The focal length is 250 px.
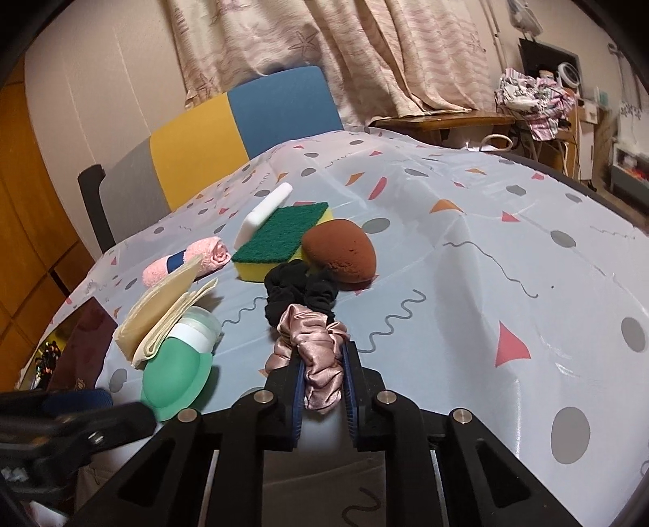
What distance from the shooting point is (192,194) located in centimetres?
84.6

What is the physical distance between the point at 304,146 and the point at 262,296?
0.437m

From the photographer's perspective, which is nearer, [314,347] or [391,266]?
[314,347]

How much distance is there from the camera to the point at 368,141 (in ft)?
1.526

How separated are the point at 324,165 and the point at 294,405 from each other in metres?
0.418

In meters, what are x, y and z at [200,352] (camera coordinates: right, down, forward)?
(-0.084, 0.048, 0.153)

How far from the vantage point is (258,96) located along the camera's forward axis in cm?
72.7

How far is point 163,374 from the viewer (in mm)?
131

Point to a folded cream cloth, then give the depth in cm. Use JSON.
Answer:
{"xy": [166, 316], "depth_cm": 16.2}

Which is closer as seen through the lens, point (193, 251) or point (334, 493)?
point (334, 493)

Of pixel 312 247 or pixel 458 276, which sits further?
pixel 312 247

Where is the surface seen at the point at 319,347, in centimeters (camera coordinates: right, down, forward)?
(-0.2, 2.7, 10.3)

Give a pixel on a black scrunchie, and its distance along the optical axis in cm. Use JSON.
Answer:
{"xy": [300, 294], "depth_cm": 16.2}

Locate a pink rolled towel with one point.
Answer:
(187, 262)

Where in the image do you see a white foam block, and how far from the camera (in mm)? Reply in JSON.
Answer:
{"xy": [264, 215], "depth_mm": 261}

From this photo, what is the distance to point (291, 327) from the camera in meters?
0.119

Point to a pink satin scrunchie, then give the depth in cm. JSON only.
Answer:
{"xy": [314, 349], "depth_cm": 10.2}

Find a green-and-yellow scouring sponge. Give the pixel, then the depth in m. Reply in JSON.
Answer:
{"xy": [280, 239], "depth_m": 0.229}

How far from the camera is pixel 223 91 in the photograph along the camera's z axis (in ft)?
2.635

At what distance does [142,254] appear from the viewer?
51.2 cm

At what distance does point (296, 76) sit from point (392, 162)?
770mm

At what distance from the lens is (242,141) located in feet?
2.575

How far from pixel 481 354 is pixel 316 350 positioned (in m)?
0.083
